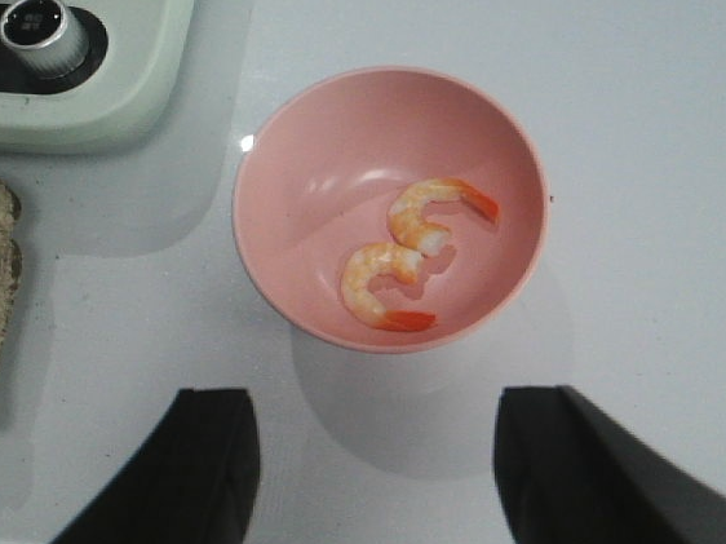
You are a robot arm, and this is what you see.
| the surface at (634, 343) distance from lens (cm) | 31.0 |
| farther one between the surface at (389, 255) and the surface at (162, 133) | surface at (162, 133) |
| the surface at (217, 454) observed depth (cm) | 9.2 |
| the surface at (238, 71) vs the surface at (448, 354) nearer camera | surface at (448, 354) |
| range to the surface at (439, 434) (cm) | 29.9 |
